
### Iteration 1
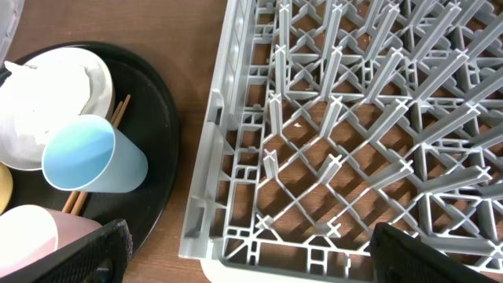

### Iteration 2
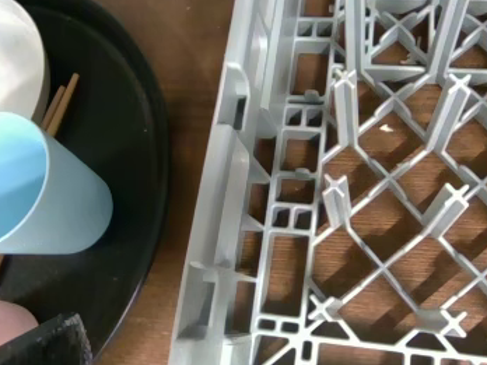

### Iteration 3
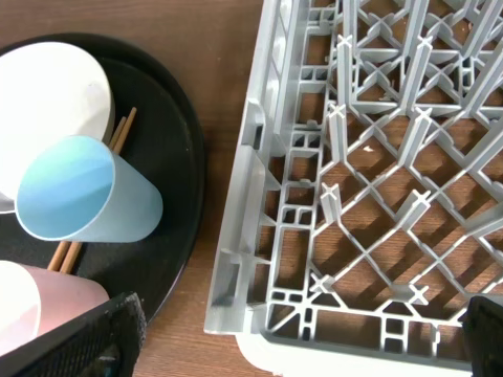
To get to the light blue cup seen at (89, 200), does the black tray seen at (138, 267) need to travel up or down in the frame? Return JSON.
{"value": "up"}
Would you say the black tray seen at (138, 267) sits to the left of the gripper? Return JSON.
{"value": true}
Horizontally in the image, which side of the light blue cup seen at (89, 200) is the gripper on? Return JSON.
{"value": "right"}
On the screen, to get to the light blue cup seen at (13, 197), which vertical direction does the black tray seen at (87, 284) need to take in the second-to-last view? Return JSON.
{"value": "up"}
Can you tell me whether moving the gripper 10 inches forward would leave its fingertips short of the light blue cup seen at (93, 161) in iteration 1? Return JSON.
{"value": false}
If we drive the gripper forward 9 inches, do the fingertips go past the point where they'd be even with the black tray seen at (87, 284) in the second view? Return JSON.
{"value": true}
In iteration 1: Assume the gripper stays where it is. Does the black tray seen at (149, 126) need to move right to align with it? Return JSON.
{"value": true}
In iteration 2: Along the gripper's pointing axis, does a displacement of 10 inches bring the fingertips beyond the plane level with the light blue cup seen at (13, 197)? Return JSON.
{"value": true}
